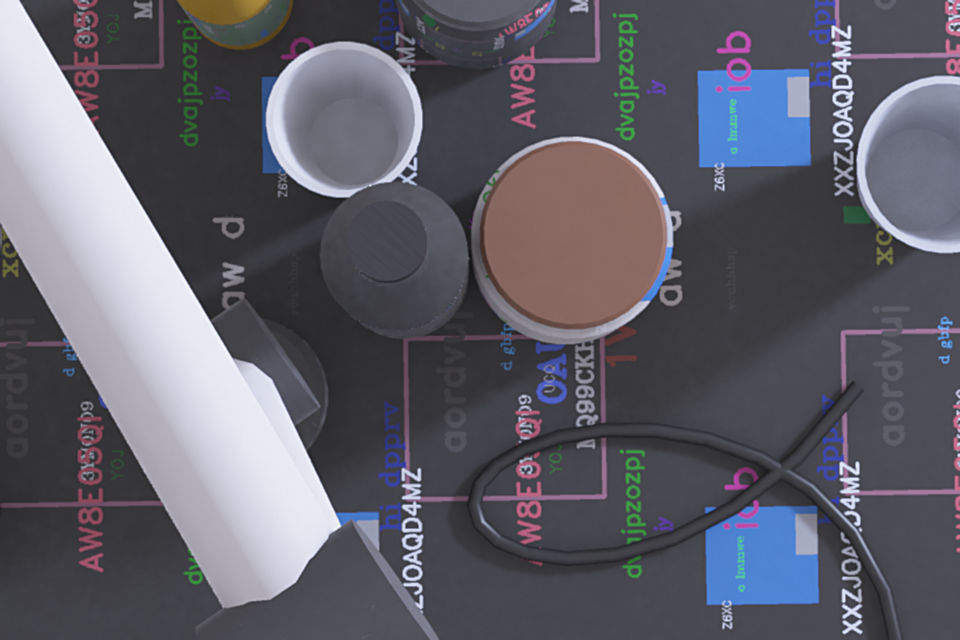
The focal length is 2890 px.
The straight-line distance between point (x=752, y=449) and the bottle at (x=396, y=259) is 0.28 metres.
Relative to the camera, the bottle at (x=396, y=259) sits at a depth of 1.08 metres.
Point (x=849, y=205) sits 1.31 metres from the camera.
